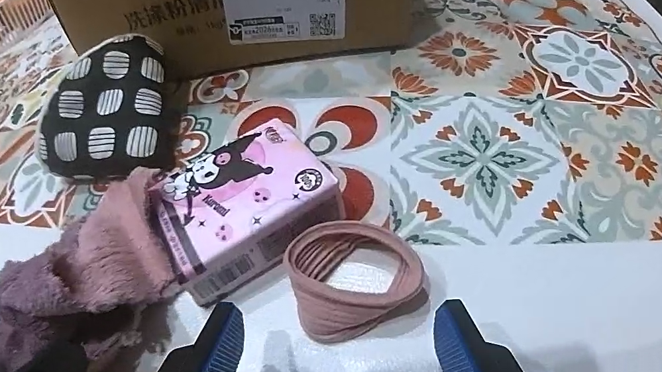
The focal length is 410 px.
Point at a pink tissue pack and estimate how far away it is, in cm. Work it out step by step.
Location: (230, 212)
Endpoints: (168, 250), (319, 161)
Size in the image = √((319 − 168)² + (250 − 161)²) = 175 px
Real size ≈ 6.7 cm
Distance from the camera = focal length × real size / size in the image = 410 × 6.7 / 175 = 15.7 cm
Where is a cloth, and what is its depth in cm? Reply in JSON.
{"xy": [83, 290], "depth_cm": 12.0}
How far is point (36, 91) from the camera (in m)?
0.310
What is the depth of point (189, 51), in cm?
24.1
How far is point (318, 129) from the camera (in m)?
0.213
